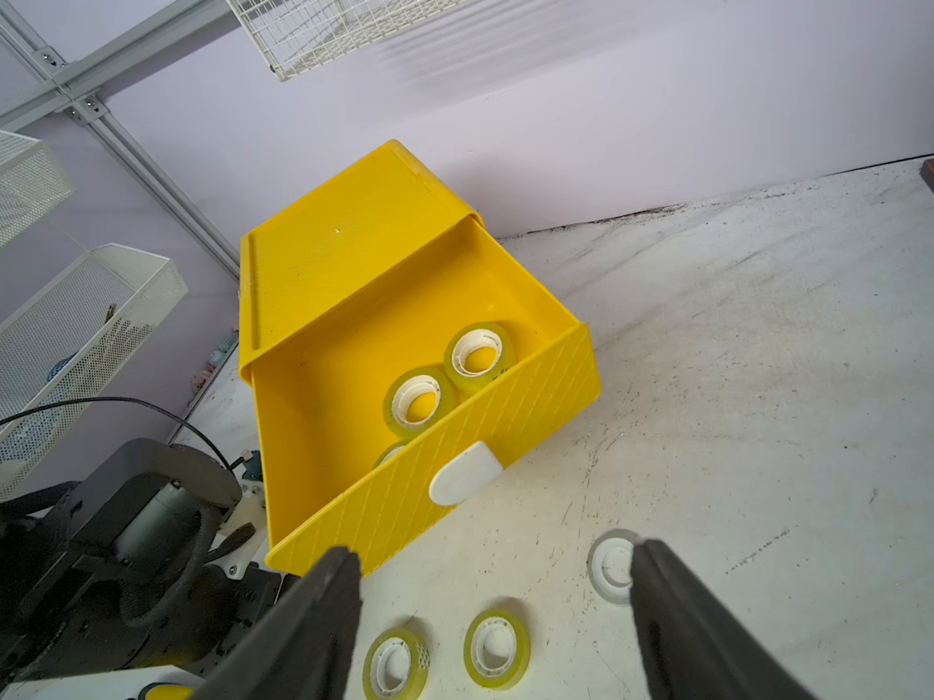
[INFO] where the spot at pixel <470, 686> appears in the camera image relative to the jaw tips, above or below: below
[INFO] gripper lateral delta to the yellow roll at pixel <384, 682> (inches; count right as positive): -3.4
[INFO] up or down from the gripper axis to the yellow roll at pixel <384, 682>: down
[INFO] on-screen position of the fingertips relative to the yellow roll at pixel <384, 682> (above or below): above
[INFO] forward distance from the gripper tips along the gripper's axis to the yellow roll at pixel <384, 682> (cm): 11.3
